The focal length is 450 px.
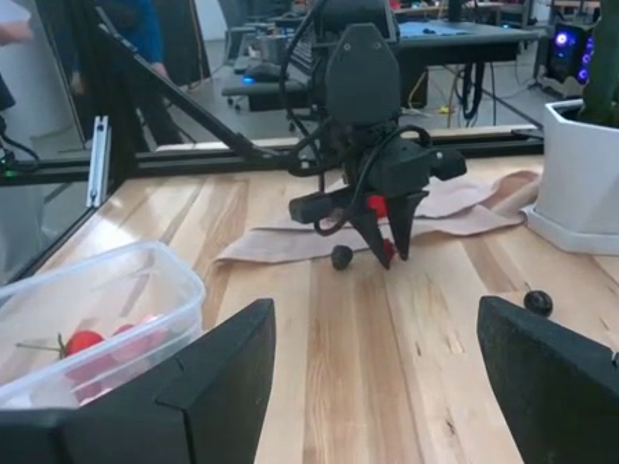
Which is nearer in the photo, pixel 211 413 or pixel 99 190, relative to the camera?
pixel 211 413

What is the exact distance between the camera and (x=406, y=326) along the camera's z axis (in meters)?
0.403

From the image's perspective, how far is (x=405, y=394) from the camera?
0.336m

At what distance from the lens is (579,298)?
41.5 centimetres

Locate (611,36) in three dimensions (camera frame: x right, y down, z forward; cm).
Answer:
(29.0, -18.8, 41.2)

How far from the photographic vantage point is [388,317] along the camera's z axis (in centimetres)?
41.4

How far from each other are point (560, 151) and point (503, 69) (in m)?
5.762

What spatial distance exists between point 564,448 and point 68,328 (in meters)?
0.397

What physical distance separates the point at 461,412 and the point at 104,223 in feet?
1.741

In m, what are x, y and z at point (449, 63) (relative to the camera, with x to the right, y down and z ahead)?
(0.376, -0.453, 1.184)

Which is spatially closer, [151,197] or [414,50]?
[151,197]

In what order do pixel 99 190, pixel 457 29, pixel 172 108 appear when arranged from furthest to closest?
pixel 457 29 → pixel 172 108 → pixel 99 190

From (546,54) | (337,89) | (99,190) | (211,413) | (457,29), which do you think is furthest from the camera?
(546,54)

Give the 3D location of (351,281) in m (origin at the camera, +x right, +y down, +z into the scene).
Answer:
(0.044, 0.052, 0.470)

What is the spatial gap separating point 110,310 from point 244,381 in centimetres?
37.2

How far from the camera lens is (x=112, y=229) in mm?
625

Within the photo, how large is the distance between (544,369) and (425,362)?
30.3 centimetres

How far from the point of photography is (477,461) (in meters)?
0.282

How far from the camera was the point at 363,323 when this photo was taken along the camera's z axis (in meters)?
0.411

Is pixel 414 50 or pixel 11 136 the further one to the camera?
pixel 414 50

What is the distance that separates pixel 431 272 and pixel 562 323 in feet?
0.443

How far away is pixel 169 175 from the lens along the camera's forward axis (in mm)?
793

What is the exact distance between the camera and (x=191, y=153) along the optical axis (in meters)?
0.831
